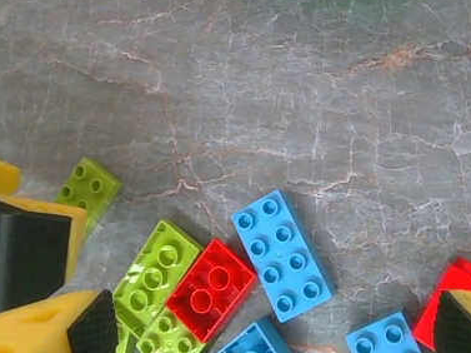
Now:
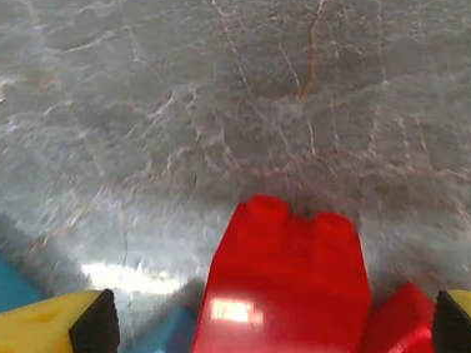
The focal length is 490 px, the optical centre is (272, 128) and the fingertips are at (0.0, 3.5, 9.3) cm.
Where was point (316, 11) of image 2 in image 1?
out of view
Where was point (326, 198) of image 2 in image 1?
out of view
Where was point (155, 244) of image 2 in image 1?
[398, 269]
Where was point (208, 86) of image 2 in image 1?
[447, 202]
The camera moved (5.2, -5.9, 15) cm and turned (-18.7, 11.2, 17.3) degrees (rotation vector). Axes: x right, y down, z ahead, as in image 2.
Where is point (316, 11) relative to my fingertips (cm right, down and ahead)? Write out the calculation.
In image 1: out of view, so can't triangulate
Depth: about 11.4 cm
Right of the camera = (x - centre x) * depth / focal length = (316 - 272) * 11.4 / 490 = 1.0 cm
Down from the camera = (y - centre y) * depth / focal length = (11 - 128) * 11.4 / 490 = -2.7 cm
Offset = (right, down, depth) - fingertips = (1.0, -2.7, 11.4) - (0.0, 3.5, 9.3) = (1.0, -6.2, 2.1) cm
Between the fingers? no
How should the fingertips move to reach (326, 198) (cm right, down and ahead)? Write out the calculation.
In image 1: out of view, so can't triangulate
Depth: about 12.2 cm
Right of the camera = (x - centre x) * depth / focal length = (326 - 272) * 12.2 / 490 = 1.3 cm
Down from the camera = (y - centre y) * depth / focal length = (198 - 128) * 12.2 / 490 = 1.7 cm
Offset = (right, down, depth) - fingertips = (1.3, 1.7, 12.2) - (0.0, 3.5, 9.3) = (1.3, -1.8, 2.9) cm
Between the fingers? no
